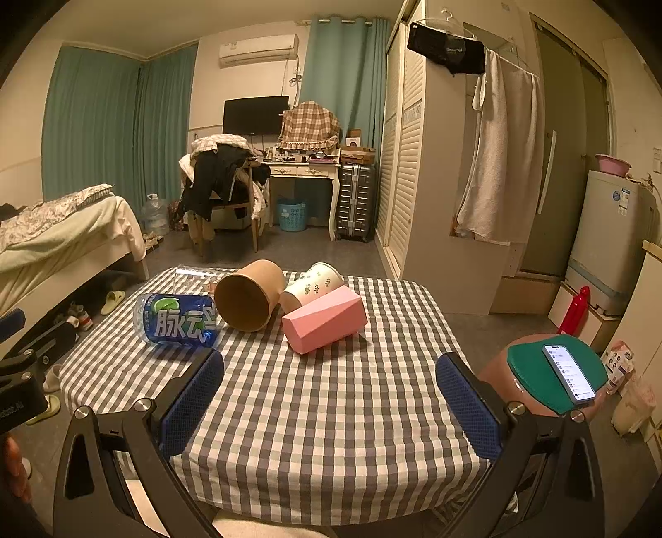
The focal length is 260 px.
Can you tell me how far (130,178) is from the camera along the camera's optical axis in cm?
252.4

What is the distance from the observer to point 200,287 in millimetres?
360

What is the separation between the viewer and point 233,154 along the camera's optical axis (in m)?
1.428

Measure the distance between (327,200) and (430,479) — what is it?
2562 millimetres

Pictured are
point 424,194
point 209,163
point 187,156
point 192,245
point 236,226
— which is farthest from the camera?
point 236,226

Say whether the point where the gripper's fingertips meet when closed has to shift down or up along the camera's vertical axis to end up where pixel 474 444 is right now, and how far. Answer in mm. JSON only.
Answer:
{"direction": "down", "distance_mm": 23}

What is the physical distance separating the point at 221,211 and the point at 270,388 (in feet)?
7.659

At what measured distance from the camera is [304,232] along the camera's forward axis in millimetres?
2554

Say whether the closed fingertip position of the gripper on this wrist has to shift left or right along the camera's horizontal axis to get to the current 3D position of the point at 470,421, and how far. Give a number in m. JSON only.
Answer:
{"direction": "right", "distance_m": 0.050}

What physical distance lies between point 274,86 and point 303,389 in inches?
114.85

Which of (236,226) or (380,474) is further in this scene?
(236,226)

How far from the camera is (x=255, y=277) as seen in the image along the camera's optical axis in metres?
0.322

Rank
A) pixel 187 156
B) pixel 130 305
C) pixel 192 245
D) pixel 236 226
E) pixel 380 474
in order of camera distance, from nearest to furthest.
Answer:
1. pixel 380 474
2. pixel 130 305
3. pixel 187 156
4. pixel 192 245
5. pixel 236 226

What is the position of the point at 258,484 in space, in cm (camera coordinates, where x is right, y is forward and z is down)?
(-6.4, 16.3, 18.2)

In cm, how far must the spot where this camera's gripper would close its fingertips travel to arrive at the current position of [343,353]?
20.1

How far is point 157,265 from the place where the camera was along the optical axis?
167.9 centimetres

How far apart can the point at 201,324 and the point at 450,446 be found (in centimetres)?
30.6

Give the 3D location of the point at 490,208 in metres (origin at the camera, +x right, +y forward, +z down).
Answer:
(0.754, 1.006, -0.329)

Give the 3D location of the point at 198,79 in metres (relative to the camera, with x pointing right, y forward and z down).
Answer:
(-1.617, 2.079, -2.412)

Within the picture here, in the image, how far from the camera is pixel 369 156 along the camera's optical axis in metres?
2.116

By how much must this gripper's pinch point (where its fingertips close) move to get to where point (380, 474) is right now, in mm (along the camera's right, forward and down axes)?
(42, 42, 135)

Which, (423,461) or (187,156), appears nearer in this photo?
(423,461)

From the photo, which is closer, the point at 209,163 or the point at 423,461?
the point at 423,461

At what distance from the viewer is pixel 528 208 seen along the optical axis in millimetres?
1020

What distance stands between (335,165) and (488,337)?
1.786 meters

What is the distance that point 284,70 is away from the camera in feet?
6.686

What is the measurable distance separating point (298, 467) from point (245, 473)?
4.8cm
